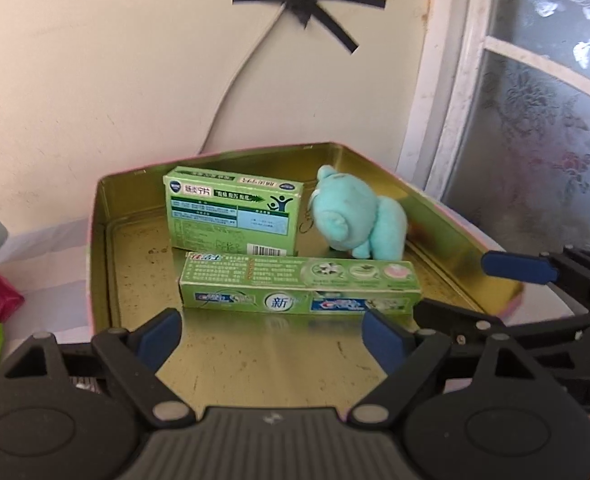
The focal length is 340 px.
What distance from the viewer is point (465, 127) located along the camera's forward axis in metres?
0.504

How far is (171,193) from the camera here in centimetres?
28.2

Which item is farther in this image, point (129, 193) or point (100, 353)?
point (129, 193)

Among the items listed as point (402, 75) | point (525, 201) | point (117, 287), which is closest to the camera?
point (117, 287)

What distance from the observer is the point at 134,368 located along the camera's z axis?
0.234 feet

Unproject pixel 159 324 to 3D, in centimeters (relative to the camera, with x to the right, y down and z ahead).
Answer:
(-4.7, 3.0, 10.9)

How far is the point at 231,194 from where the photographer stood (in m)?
0.274

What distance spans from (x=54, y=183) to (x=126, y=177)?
4.20 inches

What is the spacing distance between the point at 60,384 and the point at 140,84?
13.41 inches

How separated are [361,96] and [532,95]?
0.270 m

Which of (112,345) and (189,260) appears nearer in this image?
(112,345)

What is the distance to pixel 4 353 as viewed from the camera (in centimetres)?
18.7

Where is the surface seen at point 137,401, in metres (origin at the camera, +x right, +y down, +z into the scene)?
(-0.032, 0.034, 0.060)

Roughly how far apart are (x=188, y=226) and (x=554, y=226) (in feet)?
1.638

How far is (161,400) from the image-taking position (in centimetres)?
6.2

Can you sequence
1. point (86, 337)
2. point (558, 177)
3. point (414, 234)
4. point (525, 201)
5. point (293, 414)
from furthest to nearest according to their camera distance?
point (525, 201), point (558, 177), point (414, 234), point (86, 337), point (293, 414)

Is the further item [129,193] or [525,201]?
[525,201]

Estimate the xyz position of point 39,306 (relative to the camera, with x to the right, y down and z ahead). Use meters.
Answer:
(-0.227, 0.061, 0.236)

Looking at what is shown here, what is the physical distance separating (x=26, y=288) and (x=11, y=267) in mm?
49

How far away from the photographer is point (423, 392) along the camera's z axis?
71 millimetres

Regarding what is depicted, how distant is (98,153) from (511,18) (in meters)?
0.604

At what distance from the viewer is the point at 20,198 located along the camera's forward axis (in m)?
0.299

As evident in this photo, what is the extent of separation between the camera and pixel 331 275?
266mm
